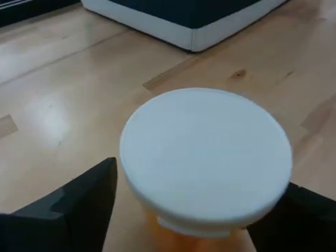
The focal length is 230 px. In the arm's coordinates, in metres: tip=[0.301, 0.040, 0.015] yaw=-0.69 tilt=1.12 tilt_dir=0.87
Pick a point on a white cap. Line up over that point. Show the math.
White cap: at (205, 154)
Where the gripper would land: (174, 168)
Error right in the picture: about 0.005 m
Error up in the picture: about -0.022 m, ignoring height (the point only appears above the landing spot because of the viewpoint)
Picture right, in the arm's axes = (cos(yaw), sin(yaw)) = (cos(-0.69), sin(-0.69)) = (0.771, -0.637)
Picture up, in the arm's axes = (-sin(yaw), cos(yaw)) = (0.637, 0.771)
Move = error right * picture right + error up * picture up = 0.005 * (0.771, -0.637) + (-0.022) * (0.637, 0.771) = (-0.010, -0.020) m
Target = tip + move = (0.301, 0.040) + (-0.010, -0.020) = (0.291, 0.020) m
Length of the move = sqrt((-0.010)^2 + (-0.020)^2) = 0.022 m
Lined up before the move (within 0.02 m)? 0.022 >= 0.02, so no
